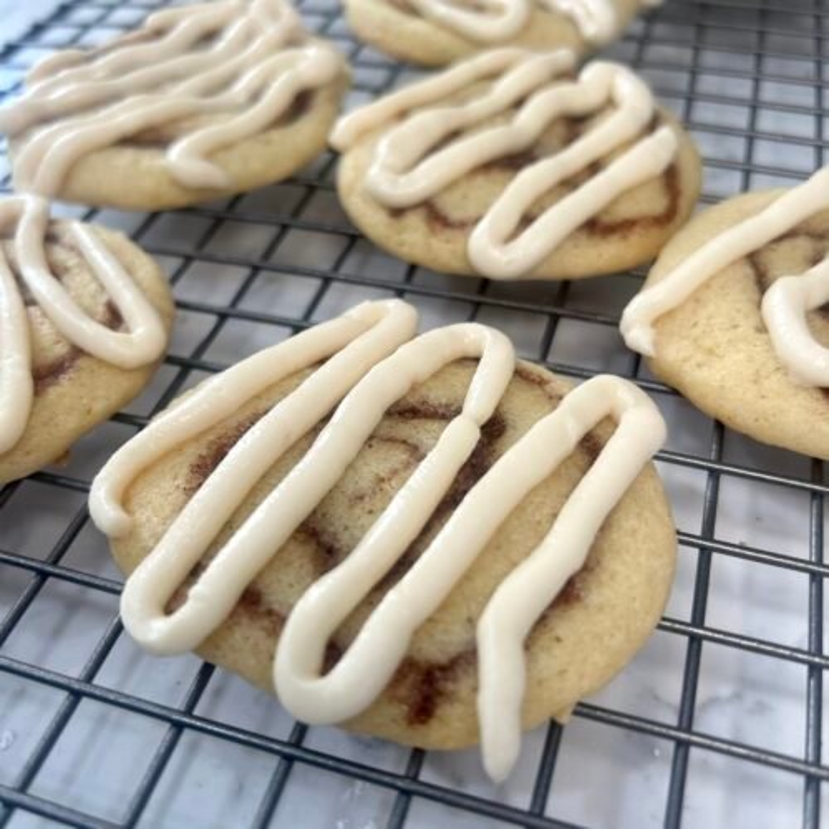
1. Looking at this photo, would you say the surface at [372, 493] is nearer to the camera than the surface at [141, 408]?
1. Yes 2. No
1
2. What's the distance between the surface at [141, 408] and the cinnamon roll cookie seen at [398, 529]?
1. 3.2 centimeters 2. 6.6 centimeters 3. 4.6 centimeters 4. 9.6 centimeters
2
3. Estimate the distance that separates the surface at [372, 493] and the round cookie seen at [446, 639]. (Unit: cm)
2.4 centimeters.
